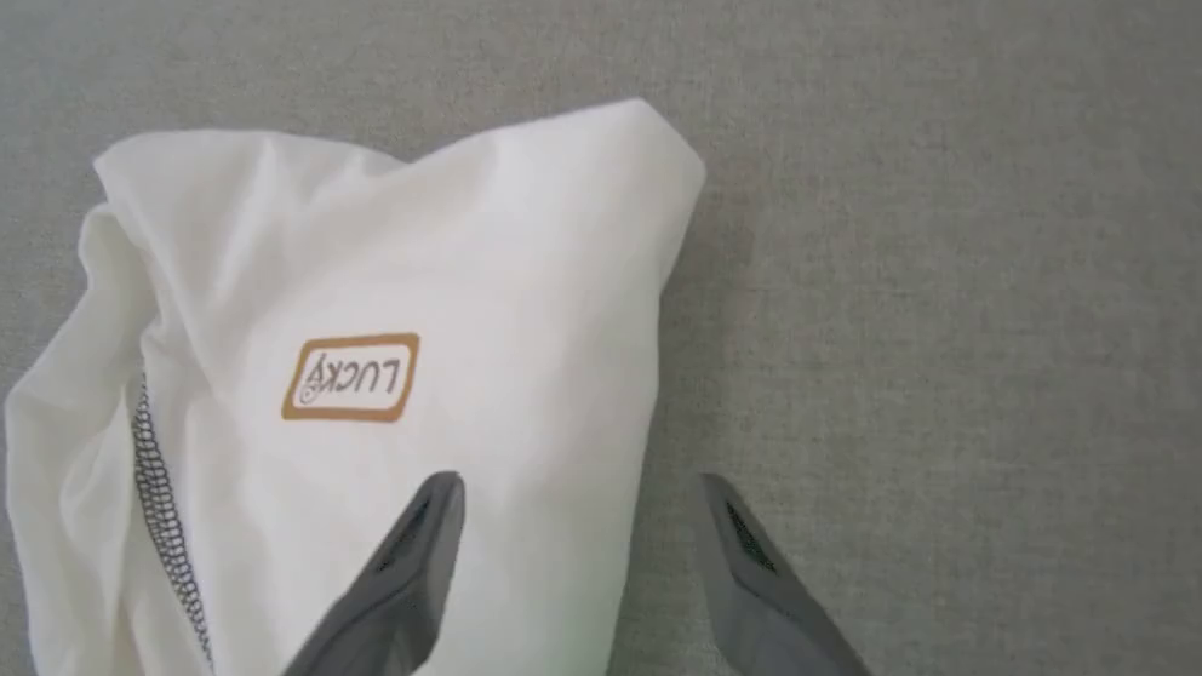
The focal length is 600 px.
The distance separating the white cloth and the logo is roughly 4 cm.
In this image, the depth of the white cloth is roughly 14 cm.
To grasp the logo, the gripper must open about 2 cm.
